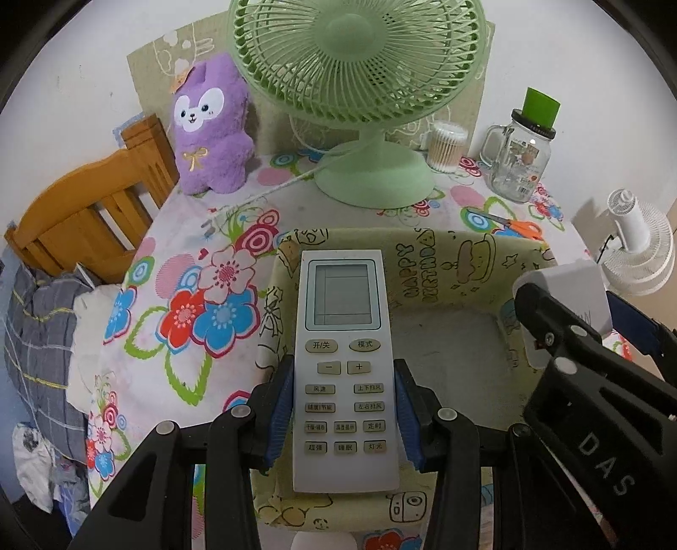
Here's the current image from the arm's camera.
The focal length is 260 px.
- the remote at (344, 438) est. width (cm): 4.2
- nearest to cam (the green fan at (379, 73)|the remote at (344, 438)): remote
